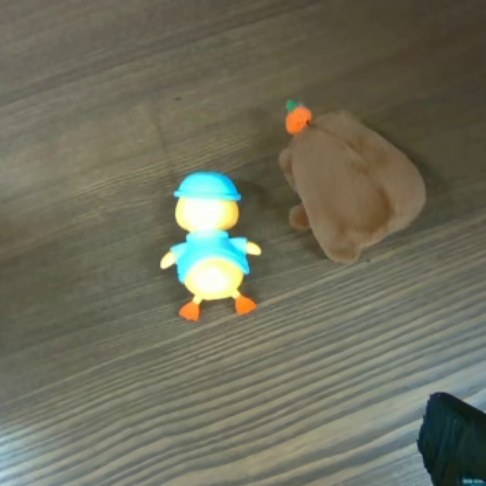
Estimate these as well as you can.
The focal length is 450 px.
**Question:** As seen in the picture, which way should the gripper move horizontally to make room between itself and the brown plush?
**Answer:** left

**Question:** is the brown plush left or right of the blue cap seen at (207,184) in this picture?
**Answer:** right

